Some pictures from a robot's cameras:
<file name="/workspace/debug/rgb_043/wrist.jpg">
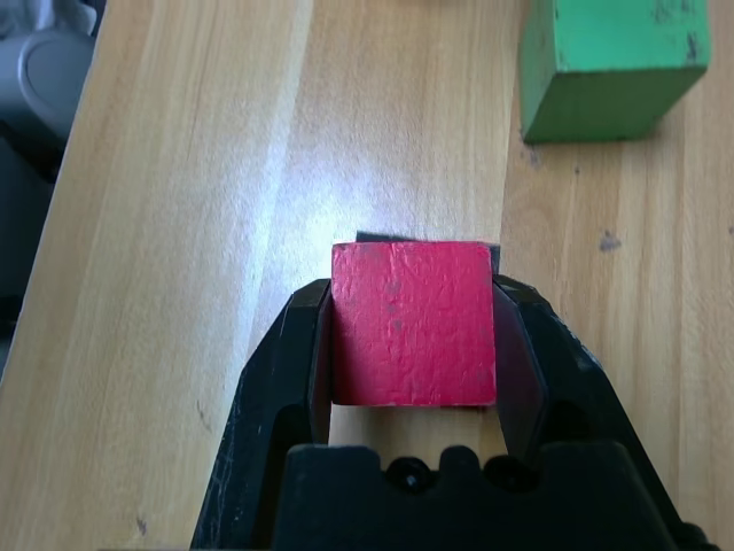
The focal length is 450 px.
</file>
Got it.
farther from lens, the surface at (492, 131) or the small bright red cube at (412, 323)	surface at (492, 131)
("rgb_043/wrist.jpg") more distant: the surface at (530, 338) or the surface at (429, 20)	surface at (429, 20)
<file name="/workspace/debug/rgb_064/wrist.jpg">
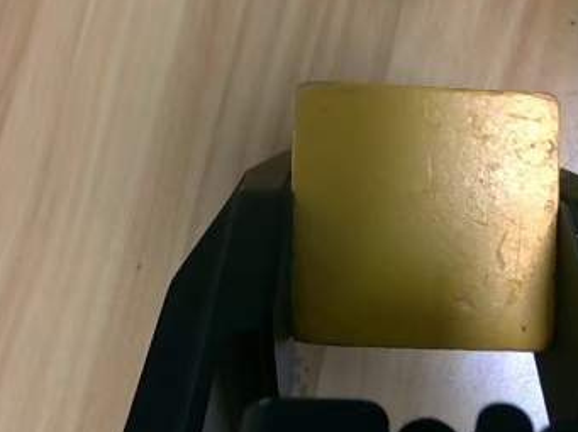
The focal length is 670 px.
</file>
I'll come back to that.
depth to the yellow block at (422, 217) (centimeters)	10
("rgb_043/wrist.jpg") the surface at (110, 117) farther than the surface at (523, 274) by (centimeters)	3
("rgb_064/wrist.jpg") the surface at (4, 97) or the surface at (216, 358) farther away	surface at (4, 97)
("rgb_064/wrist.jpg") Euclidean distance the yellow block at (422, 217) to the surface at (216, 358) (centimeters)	4
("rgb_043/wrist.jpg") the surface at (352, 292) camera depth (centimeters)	12
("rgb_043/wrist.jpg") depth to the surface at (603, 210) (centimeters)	15
